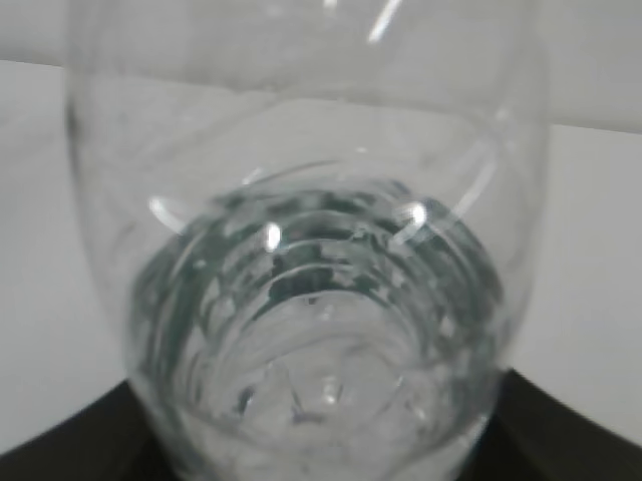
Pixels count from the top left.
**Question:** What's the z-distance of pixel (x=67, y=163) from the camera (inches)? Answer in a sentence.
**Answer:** The distance between the lens and pixel (x=67, y=163) is 15.6 inches.

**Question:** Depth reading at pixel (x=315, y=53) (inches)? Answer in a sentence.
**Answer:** The camera sees pixel (x=315, y=53) at a depth of 18.8 inches.

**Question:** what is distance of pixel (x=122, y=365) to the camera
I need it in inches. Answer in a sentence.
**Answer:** The picture puts pixel (x=122, y=365) at a depth of 9.7 inches.

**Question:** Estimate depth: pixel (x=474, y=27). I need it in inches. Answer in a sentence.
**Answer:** In this image, the depth of pixel (x=474, y=27) is roughly 17.1 inches.

